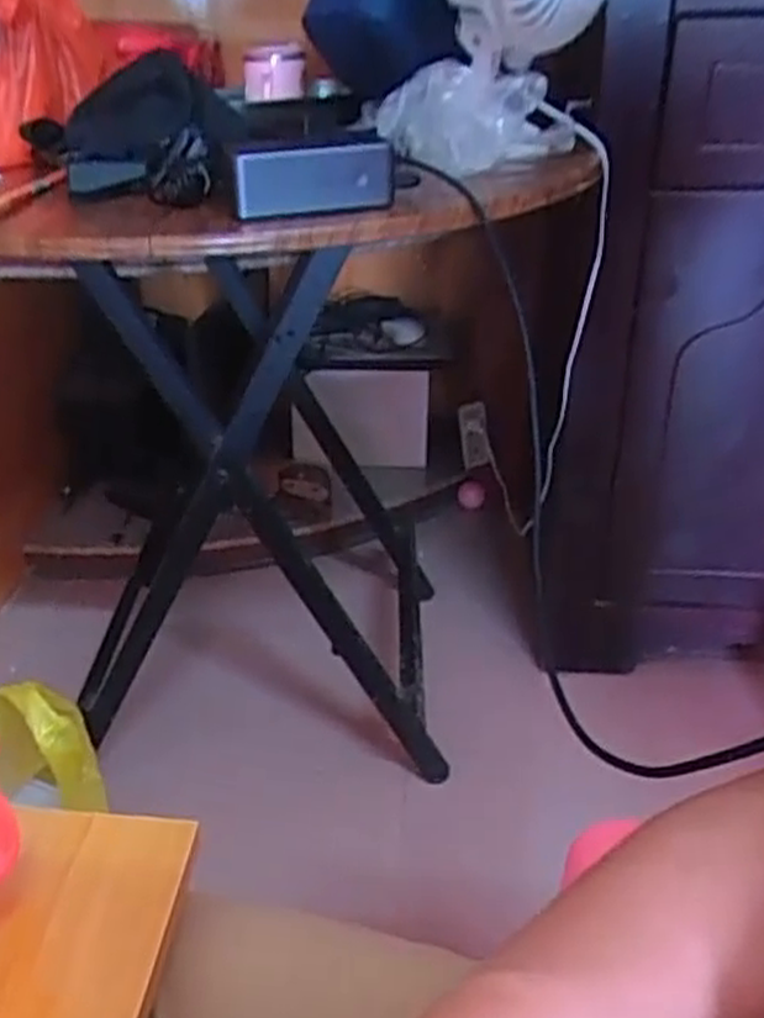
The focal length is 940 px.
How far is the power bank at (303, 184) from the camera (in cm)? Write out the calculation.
Opposite edges: (232, 187), (394, 170)
Actual span ≈ 12.4 cm
Apparent span = √((394 - 232)² + (187 - 170)²) = 163 px
Depth = focal length · actual span / apparent span = 940 · 12.4 / 163 = 71.5 cm
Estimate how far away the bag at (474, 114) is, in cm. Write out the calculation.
Opposite edges: (375, 130), (548, 84)
Actual span ≈ 16.4 cm
Apparent span = √((548 - 375)² + (130 - 84)²) = 179 px
Depth = focal length · actual span / apparent span = 940 · 16.4 / 179 = 86.1 cm
